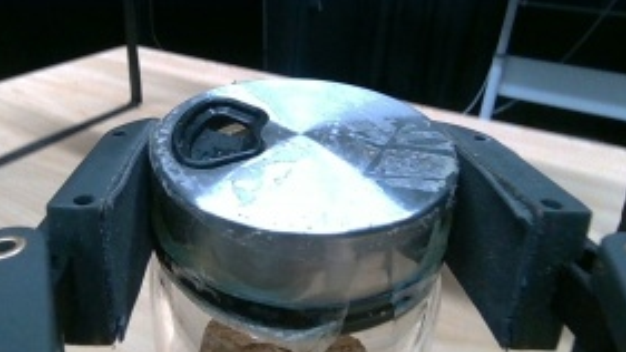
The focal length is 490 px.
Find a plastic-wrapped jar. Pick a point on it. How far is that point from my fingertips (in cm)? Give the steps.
Where the fingertips would meet: at (289, 148), depth ≈ 11.2 cm
Plastic-wrapped jar: at (306, 170), depth ≈ 7.8 cm
Ahead = object depth - fingertip depth = 7.8 - 11.2 = -3.4 cm
Right of the fingertips ≈ 0.0 cm
Down from the fingertips ≈ 0.2 cm
Distance = sqrt(ahead^2 + right^2 + down^2) = sqrt((-3.4)^2 + 0.0^2 + 0.2^2) = 3.4 cm
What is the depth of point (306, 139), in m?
0.087
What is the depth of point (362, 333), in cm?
7.3
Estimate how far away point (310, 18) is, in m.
1.677
